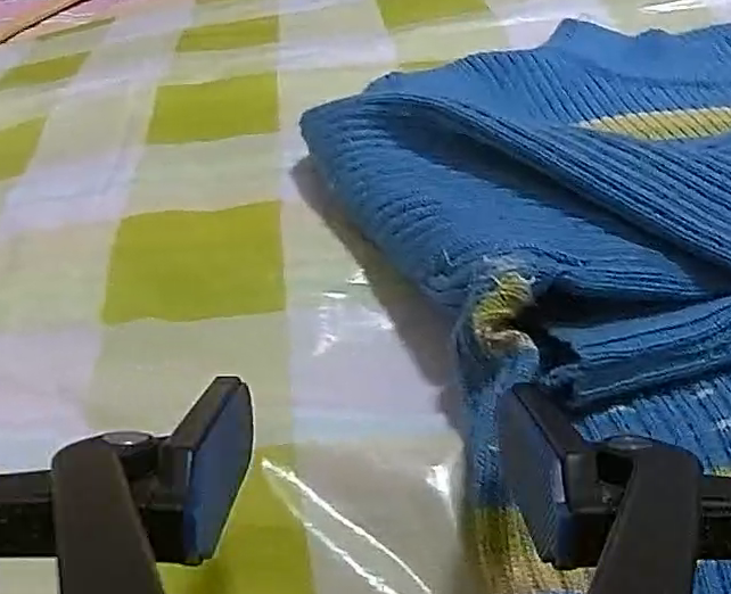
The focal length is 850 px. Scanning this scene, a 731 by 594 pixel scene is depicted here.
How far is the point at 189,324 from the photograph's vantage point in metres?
0.246

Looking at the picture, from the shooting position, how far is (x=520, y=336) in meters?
0.203

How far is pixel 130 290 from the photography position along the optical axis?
0.851ft

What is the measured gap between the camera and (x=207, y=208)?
29.4 centimetres

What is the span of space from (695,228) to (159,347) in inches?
6.00

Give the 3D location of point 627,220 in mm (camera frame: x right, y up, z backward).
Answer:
(73, 21, -229)

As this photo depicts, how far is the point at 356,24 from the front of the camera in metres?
0.440

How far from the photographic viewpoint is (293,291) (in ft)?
0.836

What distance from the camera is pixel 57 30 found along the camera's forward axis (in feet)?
1.732

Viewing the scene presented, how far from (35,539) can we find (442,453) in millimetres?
123

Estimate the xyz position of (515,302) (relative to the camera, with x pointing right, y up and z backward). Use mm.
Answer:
(37, -2, -207)

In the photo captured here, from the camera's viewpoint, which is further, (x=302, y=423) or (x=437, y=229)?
(x=437, y=229)

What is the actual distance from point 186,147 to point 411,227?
12.8 cm

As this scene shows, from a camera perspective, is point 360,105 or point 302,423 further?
point 360,105

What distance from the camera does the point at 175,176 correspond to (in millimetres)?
315

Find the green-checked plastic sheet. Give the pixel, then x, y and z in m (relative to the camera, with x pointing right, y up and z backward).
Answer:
(139,209), at (-0.081, 0.030, -0.296)

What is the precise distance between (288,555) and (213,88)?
252 mm

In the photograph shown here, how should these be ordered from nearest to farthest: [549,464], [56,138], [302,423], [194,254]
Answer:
[549,464] < [302,423] < [194,254] < [56,138]
